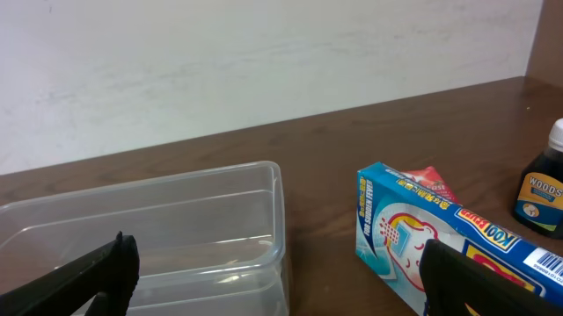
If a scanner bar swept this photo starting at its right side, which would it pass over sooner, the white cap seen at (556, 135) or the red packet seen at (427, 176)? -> The white cap.
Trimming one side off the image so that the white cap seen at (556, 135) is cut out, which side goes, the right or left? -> Right.
